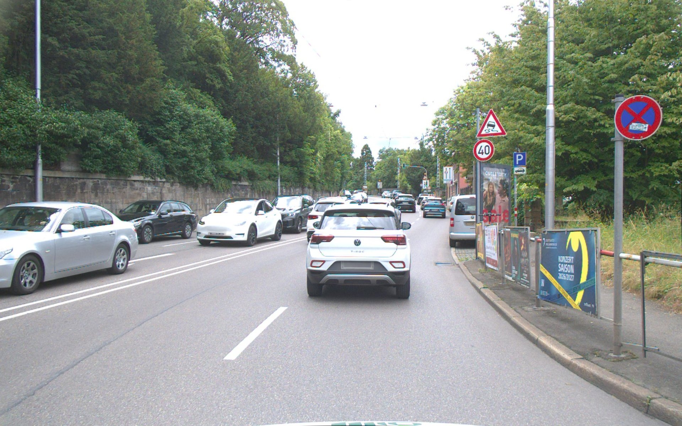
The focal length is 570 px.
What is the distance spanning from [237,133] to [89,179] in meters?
14.8

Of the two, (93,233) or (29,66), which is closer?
(93,233)

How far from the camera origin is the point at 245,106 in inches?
1473

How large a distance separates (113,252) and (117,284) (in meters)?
1.18

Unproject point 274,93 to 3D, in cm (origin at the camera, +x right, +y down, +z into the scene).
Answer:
(-520, -793, 4111)

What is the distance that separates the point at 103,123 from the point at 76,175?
7.19ft

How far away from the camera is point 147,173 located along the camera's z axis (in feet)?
86.6

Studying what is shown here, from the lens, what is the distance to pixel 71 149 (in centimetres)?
2133

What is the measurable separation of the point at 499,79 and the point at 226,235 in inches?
489

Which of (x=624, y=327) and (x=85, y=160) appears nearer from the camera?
(x=624, y=327)

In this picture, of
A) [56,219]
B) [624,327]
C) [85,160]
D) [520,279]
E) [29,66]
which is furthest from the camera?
[85,160]

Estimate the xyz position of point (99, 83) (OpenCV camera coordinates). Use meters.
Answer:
(-10.34, -5.03, 24.05)

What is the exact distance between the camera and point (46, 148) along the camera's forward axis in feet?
67.2

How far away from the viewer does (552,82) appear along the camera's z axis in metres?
19.5

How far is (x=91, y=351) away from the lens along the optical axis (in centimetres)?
606

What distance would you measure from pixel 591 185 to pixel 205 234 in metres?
13.0

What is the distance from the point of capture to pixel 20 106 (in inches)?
739

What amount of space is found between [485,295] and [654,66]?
1235 cm

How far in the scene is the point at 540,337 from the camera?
6.76m

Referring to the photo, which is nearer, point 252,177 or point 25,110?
point 25,110

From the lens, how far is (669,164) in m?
18.0

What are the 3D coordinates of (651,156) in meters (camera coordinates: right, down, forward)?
(10.42, -1.72, 19.57)

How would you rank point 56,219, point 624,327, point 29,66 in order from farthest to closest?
point 29,66
point 56,219
point 624,327
